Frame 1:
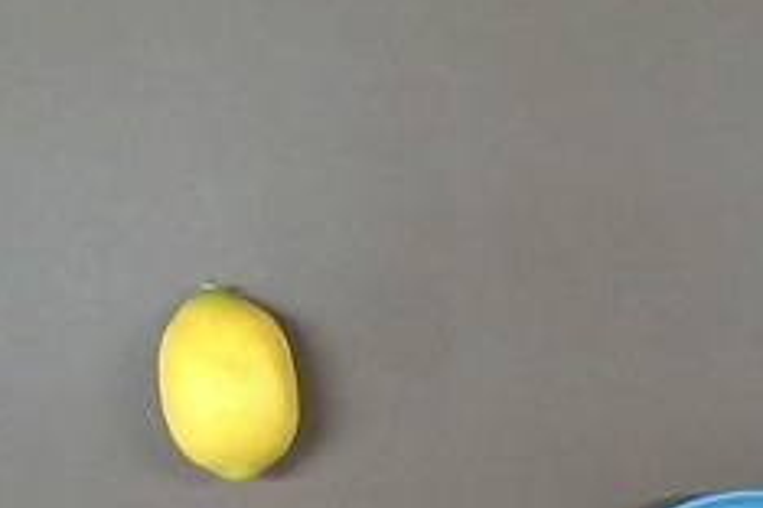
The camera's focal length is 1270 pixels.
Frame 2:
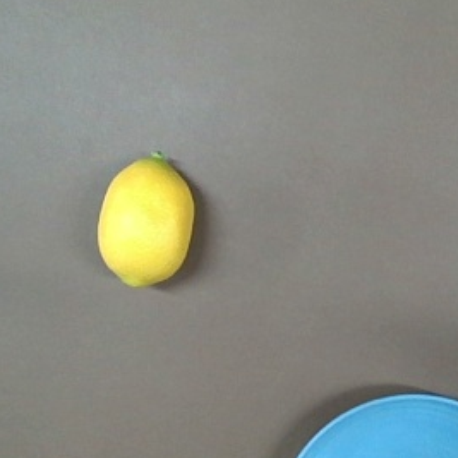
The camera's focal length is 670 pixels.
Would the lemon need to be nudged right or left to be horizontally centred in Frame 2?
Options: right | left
right
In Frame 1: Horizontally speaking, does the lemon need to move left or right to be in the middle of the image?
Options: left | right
right
